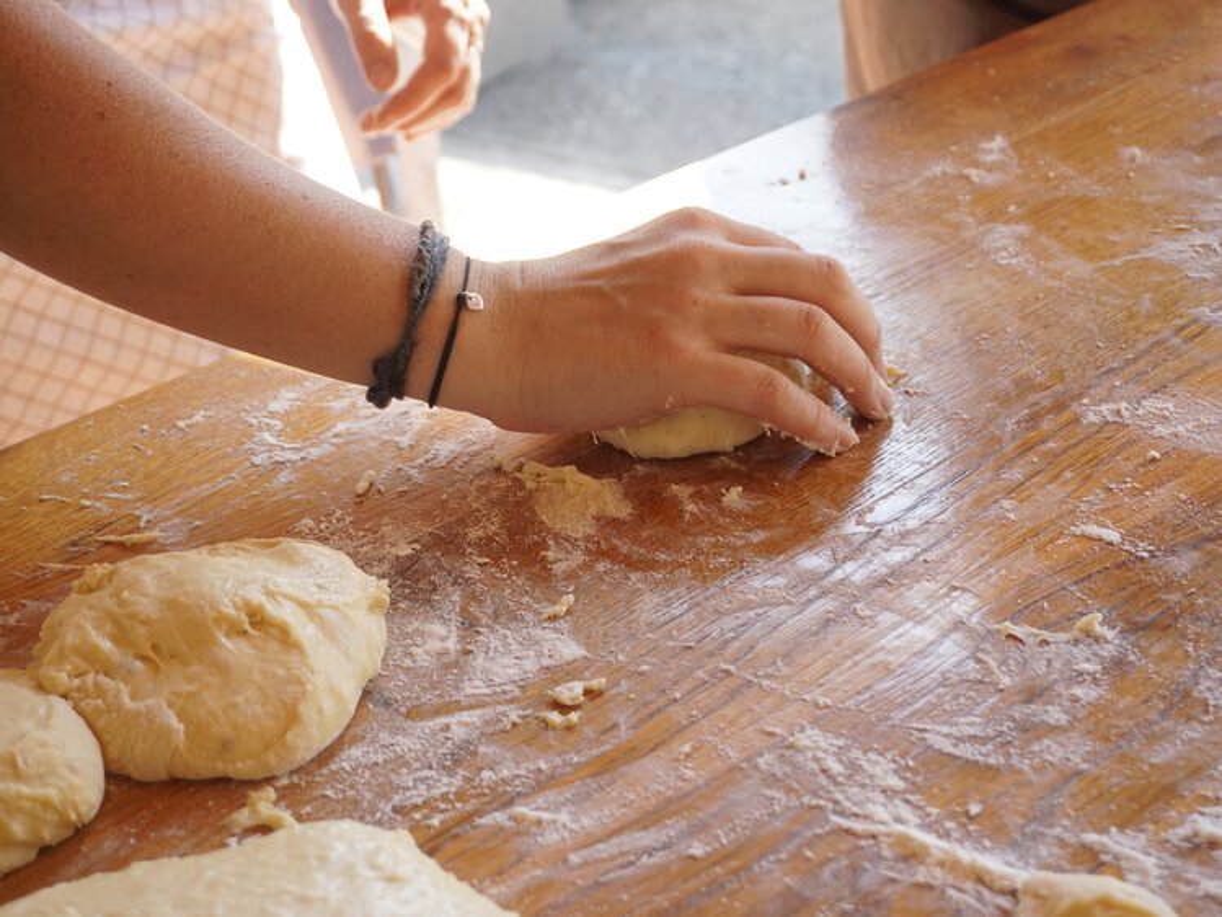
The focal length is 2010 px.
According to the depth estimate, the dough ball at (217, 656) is 23 in from the camera.
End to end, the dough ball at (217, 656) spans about 4 in.
